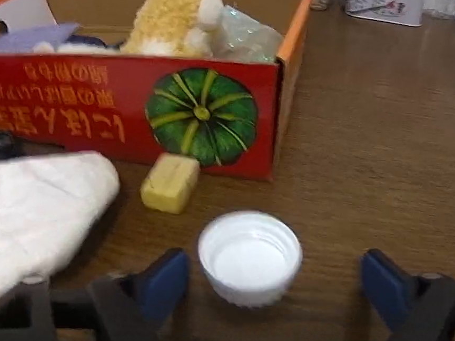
Since the yellow block at column 169, row 183 won't move, the white cloth at column 2, row 224 must go to the right in the image to meet it.
The displacement taking the white cloth at column 2, row 224 to the plush toy at column 177, row 20, expressed in the camera's left/right, up/down and forward/back, is 65 millimeters right, 110 millimeters up and 70 millimeters forward.
The vertical direction in the picture that takes the plush toy to the yellow block at column 169, row 183 is down.
